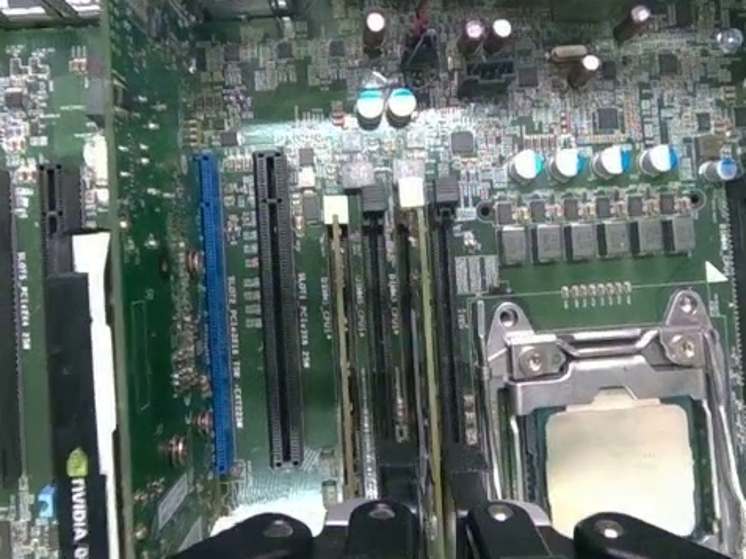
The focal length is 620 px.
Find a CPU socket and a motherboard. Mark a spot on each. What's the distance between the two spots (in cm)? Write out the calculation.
CPU socket: at (619, 450), depth: about 18.0 cm
Motherboard: at (206, 83), depth: about 18.6 cm
Offset in the image plane: about 16.3 cm
Depth offset = 18.6 - 18.0 = 0.6 cm
Total distance = sqrt(offset in the image plane^2 + depth offset^2) = sqrt(16.3^2 + 0.6^2) = 16.3 cm
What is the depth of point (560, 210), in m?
0.189
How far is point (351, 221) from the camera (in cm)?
18.4
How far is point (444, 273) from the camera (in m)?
0.185
